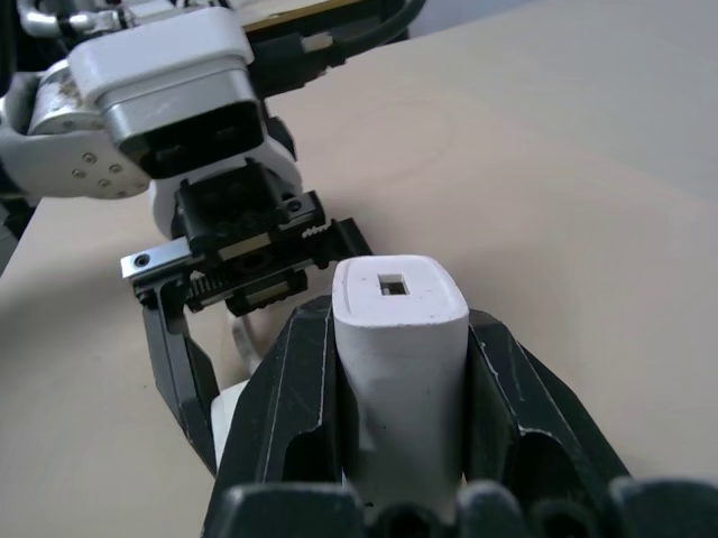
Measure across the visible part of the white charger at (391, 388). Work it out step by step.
Physical size ≈ 1.8 cm
Edges: (350, 388), (462, 388)
Size in the image = 462 - 350 = 112 px
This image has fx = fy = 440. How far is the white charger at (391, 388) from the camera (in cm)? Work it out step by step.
Depth = focal length * physical size / size in the image = 440 * 1.8 / 112 = 7.1 cm
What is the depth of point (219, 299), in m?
0.180
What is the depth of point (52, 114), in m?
0.191
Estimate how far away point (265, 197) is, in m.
0.163
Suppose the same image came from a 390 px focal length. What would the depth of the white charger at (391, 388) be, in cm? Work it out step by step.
Depth = focal length * physical size / size in the image = 390 * 1.8 / 112 = 6.3 cm
